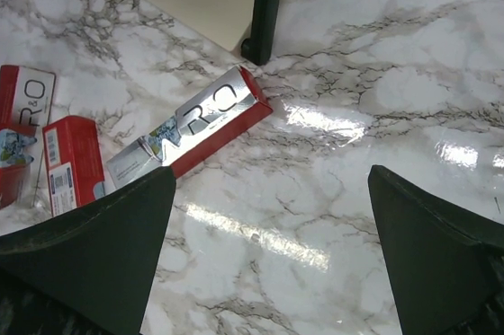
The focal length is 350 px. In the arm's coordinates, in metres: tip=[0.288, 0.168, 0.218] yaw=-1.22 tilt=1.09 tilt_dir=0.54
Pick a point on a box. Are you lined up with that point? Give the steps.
Box: pixel (232, 103)
Going straight down, the gripper lands at: (350, 184)
Gap right in the picture ≈ -0.102 m
Gap up in the picture ≈ 0.079 m
Picture right, in the arm's axes = (cos(yaw), sin(yaw)) = (cos(-1.22), sin(-1.22)) = (0.344, -0.939)
Picture up, in the arm's axes = (-sin(yaw), cos(yaw)) = (0.939, 0.344)
Move = gap right × picture right + gap up × picture up = -0.102 × (0.344, -0.939) + 0.079 × (0.939, 0.344) = (0.039, 0.123) m
Goal = tip + move = (0.288, 0.168) + (0.039, 0.123) = (0.327, 0.291) m
Distance to move = √(0.039² + 0.123²) = 0.129 m
Lined up (within 0.02 m)? 0.129 ≥ 0.02, so no
